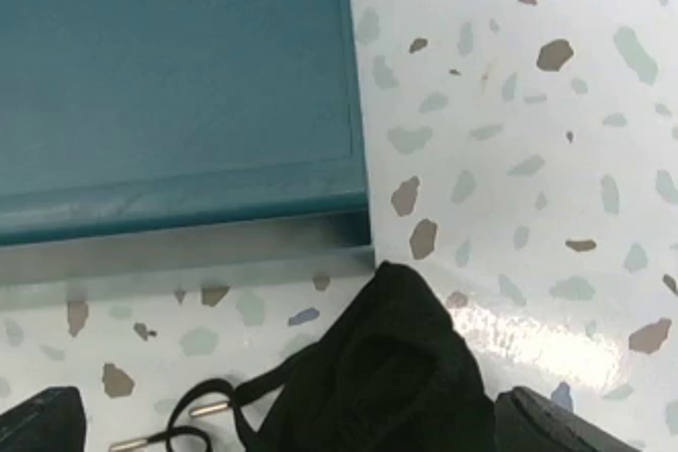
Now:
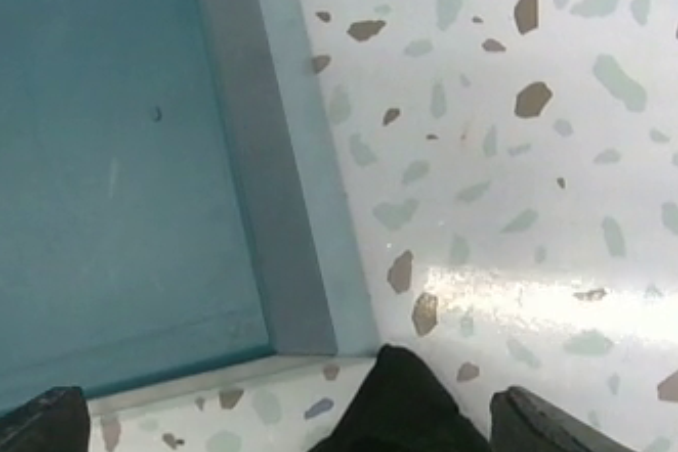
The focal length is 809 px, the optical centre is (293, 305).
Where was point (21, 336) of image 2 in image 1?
[84, 156]
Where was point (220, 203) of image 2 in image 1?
[326, 53]
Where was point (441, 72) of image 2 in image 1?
[472, 13]
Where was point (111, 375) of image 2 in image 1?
[185, 207]
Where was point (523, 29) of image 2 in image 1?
out of view
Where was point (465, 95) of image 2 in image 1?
[493, 38]
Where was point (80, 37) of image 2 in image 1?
out of view
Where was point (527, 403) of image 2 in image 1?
on the gripper
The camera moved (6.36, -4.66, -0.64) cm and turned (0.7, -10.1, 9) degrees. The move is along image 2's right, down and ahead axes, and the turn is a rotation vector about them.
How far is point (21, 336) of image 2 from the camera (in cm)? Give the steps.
Match in image 1: (84, 156)
Lens distortion: small
Corrected for the turn = (84, 156) rotated by (-0.7, 10.1, -9) degrees = (212, 193)
Disparity in x = 212 − 21 = 191 px
Pixels from centre = 212 − 293 = -81 px
Depth = (focal length × move right − pixels from centre × move ahead) / disparity = (809 × 6.36 − (-81) × (-0.64)) / 191 = (5145.24 − 51.84) / 191 = 5093.4 / 191 = 26.7 cm
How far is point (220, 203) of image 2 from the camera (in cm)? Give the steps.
Match in image 1: (326, 53)
Lens distortion: small
Corrected for the turn = (326, 53) rotated by (-0.7, 10.1, -9) degrees = (430, 46)
Disparity in x = 430 − 220 = 210 px
Pixels from centre = 430 − 293 = 137 px
Depth = (focal length × move right − pixels from centre × move ahead) / disparity = (809 × 6.36 − 137 × (-0.64)) / 210 = (5145.24 − (-87.68)) / 210 = 5232.92 / 210 = 24.9 cm
